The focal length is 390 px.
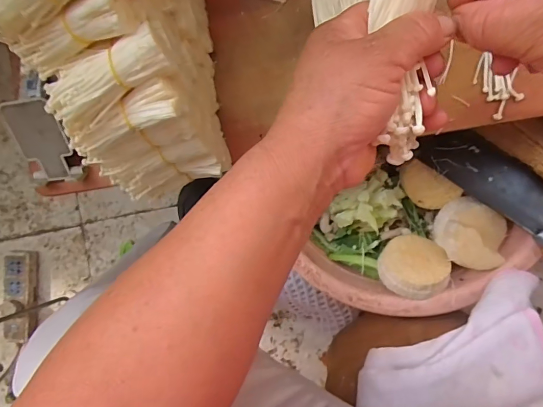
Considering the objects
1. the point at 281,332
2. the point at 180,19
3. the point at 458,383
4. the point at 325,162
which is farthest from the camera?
the point at 281,332

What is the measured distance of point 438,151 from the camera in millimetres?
500

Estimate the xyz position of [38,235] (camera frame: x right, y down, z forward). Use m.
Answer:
(-0.438, 0.060, 0.737)

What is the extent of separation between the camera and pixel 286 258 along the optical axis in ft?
0.71

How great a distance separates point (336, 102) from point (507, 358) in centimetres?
34.8

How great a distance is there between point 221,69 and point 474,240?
348mm

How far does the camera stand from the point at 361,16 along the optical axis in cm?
22.8

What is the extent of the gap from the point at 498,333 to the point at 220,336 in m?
0.33

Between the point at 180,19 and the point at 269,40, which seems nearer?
the point at 180,19

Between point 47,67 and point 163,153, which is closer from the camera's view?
point 47,67

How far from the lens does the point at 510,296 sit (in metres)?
0.43

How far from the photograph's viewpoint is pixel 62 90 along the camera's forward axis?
28.8 centimetres

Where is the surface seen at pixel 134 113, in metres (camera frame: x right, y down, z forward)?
(-0.105, -0.069, 0.299)

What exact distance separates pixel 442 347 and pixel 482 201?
0.627 ft

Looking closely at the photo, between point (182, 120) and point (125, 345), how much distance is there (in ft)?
0.63

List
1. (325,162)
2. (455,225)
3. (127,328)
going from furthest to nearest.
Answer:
(455,225), (325,162), (127,328)

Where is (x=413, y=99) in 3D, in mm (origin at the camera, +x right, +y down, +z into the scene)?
(80, -59, 222)

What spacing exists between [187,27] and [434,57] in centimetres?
21.9

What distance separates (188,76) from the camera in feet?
1.09

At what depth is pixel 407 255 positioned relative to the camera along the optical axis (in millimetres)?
498

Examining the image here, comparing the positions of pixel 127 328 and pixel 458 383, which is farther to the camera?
pixel 458 383

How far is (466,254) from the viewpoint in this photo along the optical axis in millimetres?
462

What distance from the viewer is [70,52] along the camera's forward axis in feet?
0.95
